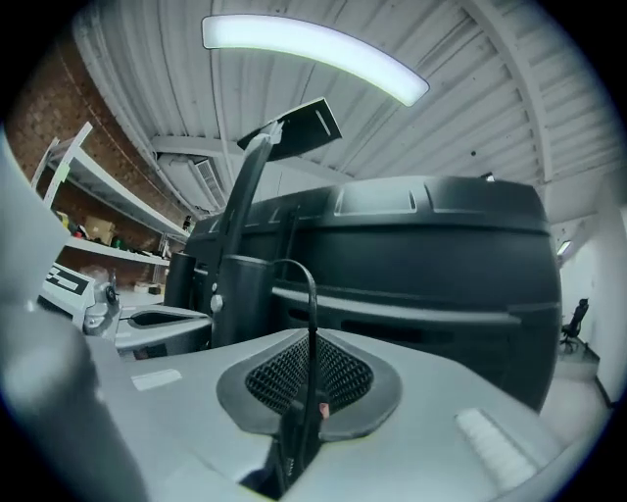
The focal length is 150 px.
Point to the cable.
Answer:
(312, 294)

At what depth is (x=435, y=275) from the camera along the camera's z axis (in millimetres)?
155

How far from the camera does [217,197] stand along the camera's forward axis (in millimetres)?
2119

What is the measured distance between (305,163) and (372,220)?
1713 millimetres

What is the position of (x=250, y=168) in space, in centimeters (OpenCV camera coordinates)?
(-10.5, -14.3, 21.4)

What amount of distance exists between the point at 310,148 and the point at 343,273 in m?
0.32

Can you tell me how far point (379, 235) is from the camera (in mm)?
208

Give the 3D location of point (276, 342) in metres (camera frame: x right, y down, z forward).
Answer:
(-0.023, 0.056, 0.084)

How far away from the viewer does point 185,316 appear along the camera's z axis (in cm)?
13.1

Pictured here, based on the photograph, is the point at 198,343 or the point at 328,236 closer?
the point at 198,343

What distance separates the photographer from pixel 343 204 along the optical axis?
10.45 inches

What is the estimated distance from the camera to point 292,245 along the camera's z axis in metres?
0.27

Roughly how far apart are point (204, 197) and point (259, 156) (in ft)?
8.50

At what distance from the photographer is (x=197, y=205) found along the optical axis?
2.26 m

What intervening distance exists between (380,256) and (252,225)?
31.2 centimetres

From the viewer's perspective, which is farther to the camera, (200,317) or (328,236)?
(328,236)

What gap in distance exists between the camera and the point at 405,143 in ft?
3.68

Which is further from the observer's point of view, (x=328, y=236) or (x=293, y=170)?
(x=293, y=170)
